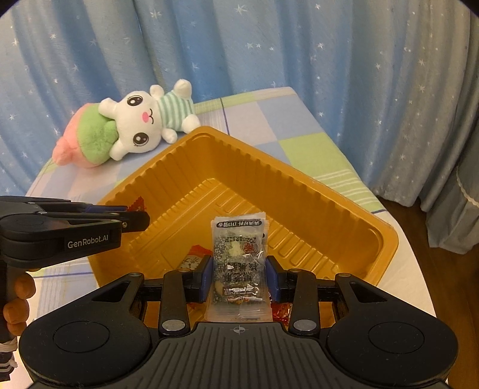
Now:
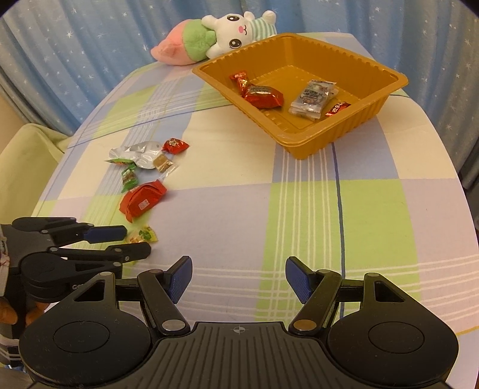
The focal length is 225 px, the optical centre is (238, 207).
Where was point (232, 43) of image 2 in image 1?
[137, 140]
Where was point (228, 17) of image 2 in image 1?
[129, 100]
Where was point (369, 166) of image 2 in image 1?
hidden
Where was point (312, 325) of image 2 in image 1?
on the gripper
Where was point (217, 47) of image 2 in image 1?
[120, 145]
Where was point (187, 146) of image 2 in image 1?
hidden
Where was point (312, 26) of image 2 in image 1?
[242, 83]
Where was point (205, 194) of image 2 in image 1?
out of view
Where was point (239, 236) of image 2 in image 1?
out of view
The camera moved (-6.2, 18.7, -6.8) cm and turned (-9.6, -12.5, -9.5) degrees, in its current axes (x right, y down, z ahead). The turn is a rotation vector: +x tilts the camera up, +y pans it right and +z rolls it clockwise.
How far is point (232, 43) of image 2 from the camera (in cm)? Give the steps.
Match in image 1: (137, 140)
Lens distortion: too large to triangulate
Depth ≈ 43.7 cm
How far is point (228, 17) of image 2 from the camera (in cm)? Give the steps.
Match in image 1: (129, 100)
Lens distortion: too large to triangulate
Depth ≈ 40.1 cm
